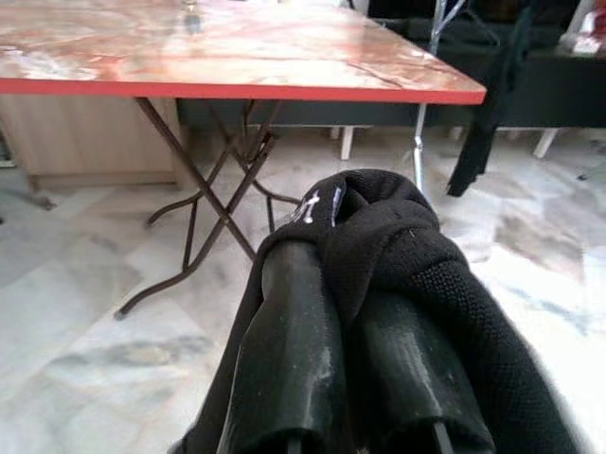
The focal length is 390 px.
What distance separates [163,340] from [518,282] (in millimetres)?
1128

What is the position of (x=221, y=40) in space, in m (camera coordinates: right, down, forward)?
(-0.153, -0.331, 0.676)

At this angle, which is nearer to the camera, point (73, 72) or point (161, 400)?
point (73, 72)

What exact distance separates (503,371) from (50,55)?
67.3 cm

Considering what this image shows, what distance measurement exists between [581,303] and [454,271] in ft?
4.811

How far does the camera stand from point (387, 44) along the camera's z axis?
30.09 inches

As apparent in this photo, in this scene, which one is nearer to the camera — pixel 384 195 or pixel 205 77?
pixel 384 195

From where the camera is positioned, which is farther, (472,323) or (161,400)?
(161,400)

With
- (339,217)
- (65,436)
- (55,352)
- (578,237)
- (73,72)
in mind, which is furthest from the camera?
(578,237)

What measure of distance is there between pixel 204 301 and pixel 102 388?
329mm

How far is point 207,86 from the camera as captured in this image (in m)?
0.505

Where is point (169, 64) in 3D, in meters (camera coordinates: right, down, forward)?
(-0.197, -0.232, 0.547)

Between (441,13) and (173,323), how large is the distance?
3.915 feet

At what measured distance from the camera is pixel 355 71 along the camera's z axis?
59.4cm

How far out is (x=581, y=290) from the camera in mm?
1270

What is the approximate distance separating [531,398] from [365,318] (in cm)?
3.1

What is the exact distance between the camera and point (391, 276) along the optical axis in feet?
0.216

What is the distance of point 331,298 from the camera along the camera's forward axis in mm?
66

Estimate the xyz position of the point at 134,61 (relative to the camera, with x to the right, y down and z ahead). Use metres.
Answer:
(-0.245, -0.234, 0.541)

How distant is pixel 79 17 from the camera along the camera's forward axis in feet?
2.418

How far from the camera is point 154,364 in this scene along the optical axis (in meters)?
0.941

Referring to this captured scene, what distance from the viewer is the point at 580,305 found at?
3.985 ft

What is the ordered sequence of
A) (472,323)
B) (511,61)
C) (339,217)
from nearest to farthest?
(472,323)
(339,217)
(511,61)
